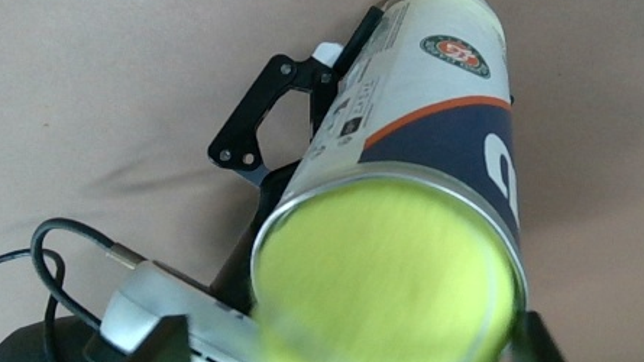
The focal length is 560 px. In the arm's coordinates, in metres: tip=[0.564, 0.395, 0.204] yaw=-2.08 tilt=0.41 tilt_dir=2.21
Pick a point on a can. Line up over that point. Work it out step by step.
Can: at (418, 113)
Where the gripper would land: (351, 323)
Offset right in the picture ≈ 0.015 m
Offset up in the picture ≈ 0.054 m
Picture right, in the arm's axes = (cos(yaw), sin(yaw)) = (cos(-2.08), sin(-2.08)) = (-0.487, -0.873)
Picture up, in the arm's axes = (-sin(yaw), cos(yaw)) = (0.873, -0.487)
Move = offset right * picture right + offset up * picture up = 0.015 * (-0.487, -0.873) + 0.054 * (0.873, -0.487) = (0.040, -0.039) m
New position = tip + move = (0.564, 0.395) + (0.040, -0.039) = (0.604, 0.356) m
Length of the move = sqrt(0.040^2 + (-0.039)^2) = 0.056 m
Lined up to begin with (within 0.02 m)? 0.056 >= 0.02, so no
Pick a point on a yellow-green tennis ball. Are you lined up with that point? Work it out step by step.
Yellow-green tennis ball: at (382, 280)
Where the gripper would land: (351, 323)
Offset right in the picture ≈ 0.012 m
Offset up in the picture ≈ 0.031 m
Picture right, in the arm's axes = (cos(yaw), sin(yaw)) = (cos(-2.08), sin(-2.08)) = (-0.487, -0.873)
Picture up, in the arm's axes = (-sin(yaw), cos(yaw)) = (0.873, -0.487)
Move = offset right * picture right + offset up * picture up = 0.012 * (-0.487, -0.873) + 0.031 * (0.873, -0.487) = (0.021, -0.026) m
New position = tip + move = (0.564, 0.395) + (0.021, -0.026) = (0.585, 0.369) m
Length of the move = sqrt(0.021^2 + (-0.026)^2) = 0.033 m
Lined up (within 0.02 m)? 0.033 >= 0.02, so no
